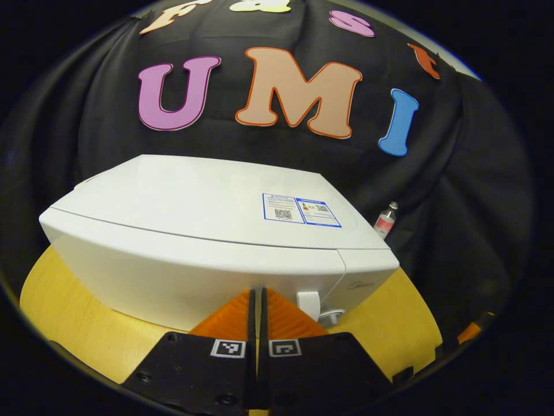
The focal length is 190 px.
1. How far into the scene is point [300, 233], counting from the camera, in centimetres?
16.5 centimetres.
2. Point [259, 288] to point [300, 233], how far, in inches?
2.6 inches.
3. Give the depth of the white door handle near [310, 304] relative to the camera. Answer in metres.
0.135 metres.
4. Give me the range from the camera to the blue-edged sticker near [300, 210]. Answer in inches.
8.1 inches.
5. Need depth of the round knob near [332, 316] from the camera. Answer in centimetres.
18.1 centimetres.
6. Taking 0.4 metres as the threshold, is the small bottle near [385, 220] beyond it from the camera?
Yes.
